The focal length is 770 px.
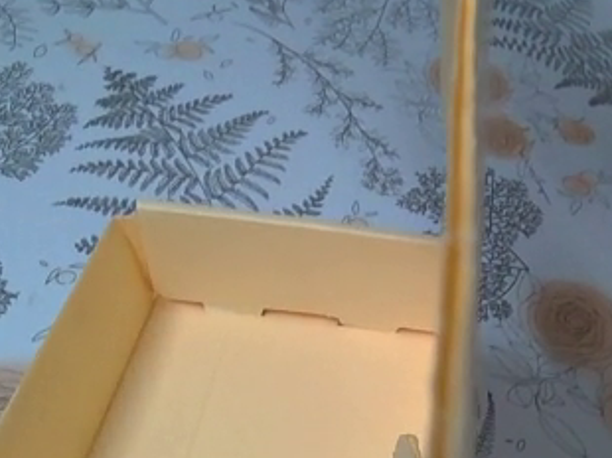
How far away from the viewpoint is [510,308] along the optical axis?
10.88 inches

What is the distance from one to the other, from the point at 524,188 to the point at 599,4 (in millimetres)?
179

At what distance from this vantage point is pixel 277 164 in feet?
1.053

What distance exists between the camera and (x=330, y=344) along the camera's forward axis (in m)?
0.249

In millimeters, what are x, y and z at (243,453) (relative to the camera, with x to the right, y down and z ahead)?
(-18, 64, 222)

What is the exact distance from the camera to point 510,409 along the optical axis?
0.809 feet

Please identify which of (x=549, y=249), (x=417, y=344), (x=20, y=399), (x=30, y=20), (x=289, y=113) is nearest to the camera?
(x=20, y=399)

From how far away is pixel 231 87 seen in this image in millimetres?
352

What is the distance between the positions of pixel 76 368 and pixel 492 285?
5.82 inches

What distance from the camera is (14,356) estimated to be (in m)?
0.251

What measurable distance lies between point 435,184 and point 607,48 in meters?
0.161

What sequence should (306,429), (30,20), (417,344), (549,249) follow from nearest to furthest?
(306,429) < (417,344) < (549,249) < (30,20)

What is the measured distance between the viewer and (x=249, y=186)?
310 mm

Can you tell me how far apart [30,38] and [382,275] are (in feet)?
0.692

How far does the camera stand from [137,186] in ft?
1.005

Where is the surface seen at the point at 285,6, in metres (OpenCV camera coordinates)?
(-0.009, -0.110, 0.402)

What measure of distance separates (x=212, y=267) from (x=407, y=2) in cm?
22.7

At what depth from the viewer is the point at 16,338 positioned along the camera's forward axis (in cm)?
25.5

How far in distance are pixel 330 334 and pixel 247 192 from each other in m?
0.080

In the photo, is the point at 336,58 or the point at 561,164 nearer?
the point at 561,164

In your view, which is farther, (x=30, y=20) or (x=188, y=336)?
(x=30, y=20)

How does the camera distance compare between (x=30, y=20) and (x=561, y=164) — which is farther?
(x=30, y=20)

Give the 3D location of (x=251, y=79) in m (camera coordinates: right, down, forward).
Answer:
(-0.023, -0.065, 0.358)
